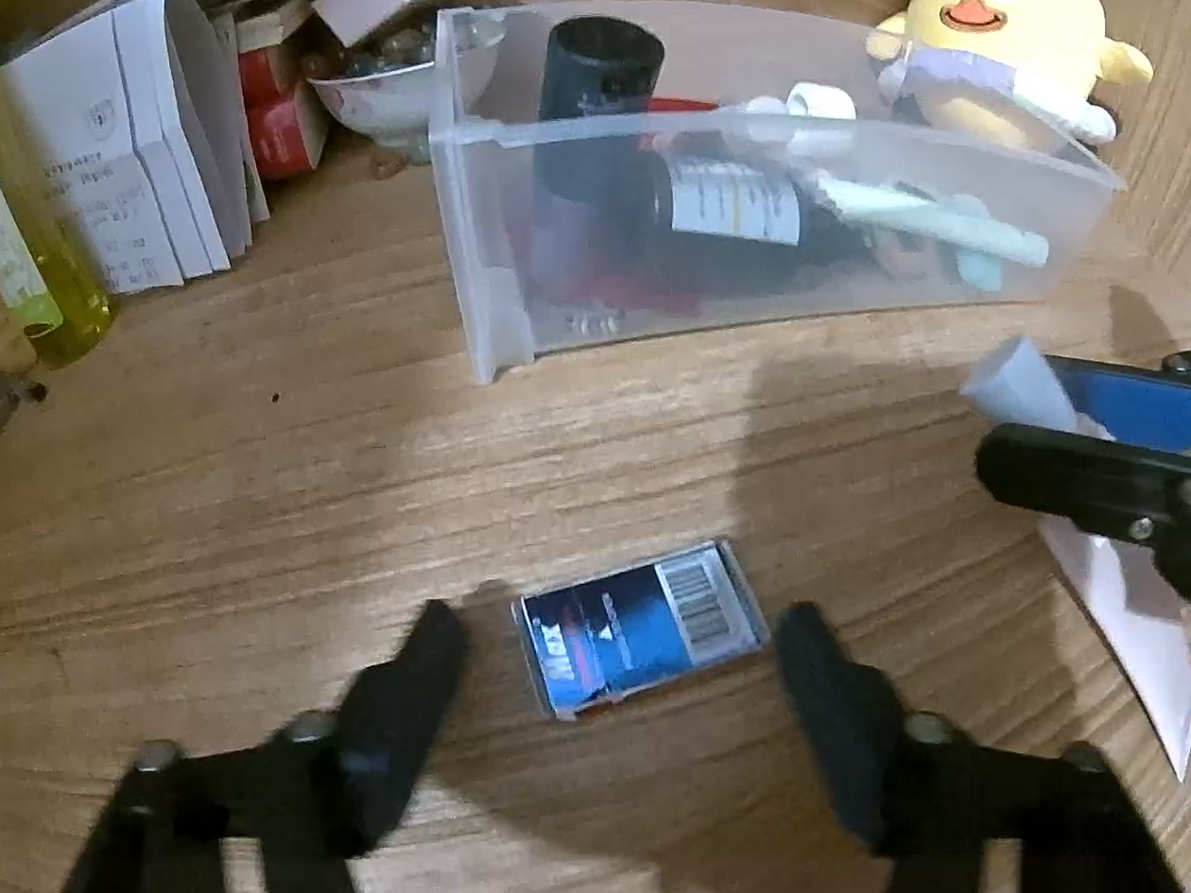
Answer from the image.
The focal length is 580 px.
Query: Judging sizes from this photo as if everything were the same distance away, would you underestimate or overestimate the size of the dark bottle at [718, 209] relative to the yellow chick plush?
Result: overestimate
Query: Trimming the picture strip by strip from its top, does the dark bottle at [718, 209] survive longer than the yellow chick plush?
Result: yes
Query: If motion from the yellow chick plush's position to the dark bottle at [718, 209]'s position continued one more equal step, would it end up to the right or left of the dark bottle at [718, 209]?
Result: left
Query: If a depth image from this camera shows near things brighter, would the yellow chick plush appear brighter than the black cylinder at [600, 72]?
Result: no
Query: Working up from the photo's lower edge, would the yellow chick plush be met later than the dark bottle at [718, 209]?
Result: yes
Query: If the yellow chick plush and the dark bottle at [718, 209] were swept rightward together in the camera's view, which of the yellow chick plush or the dark bottle at [718, 209] would be at the back, liable to be bumped from behind?
Result: the dark bottle
